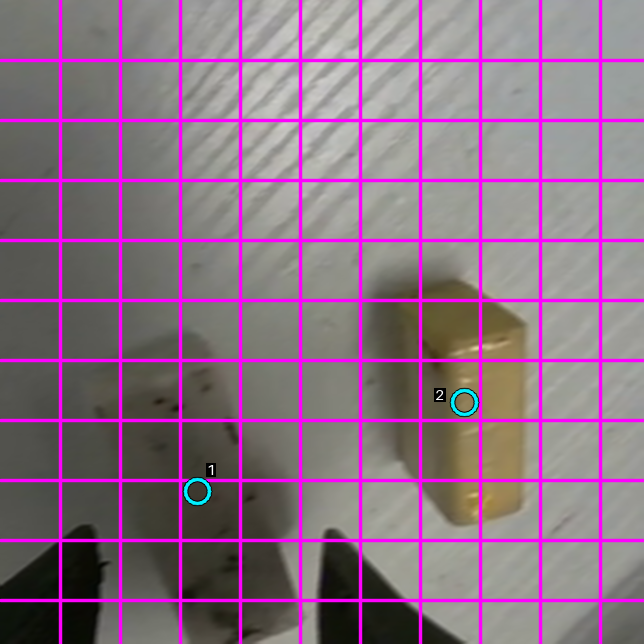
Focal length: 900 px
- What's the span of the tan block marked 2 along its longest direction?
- Roughly 3.9 cm.
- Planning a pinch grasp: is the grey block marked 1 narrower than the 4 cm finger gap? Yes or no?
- Yes.
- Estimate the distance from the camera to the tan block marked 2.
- Roughly 13.1 cm.
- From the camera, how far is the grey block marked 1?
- Roughly 14.0 cm.
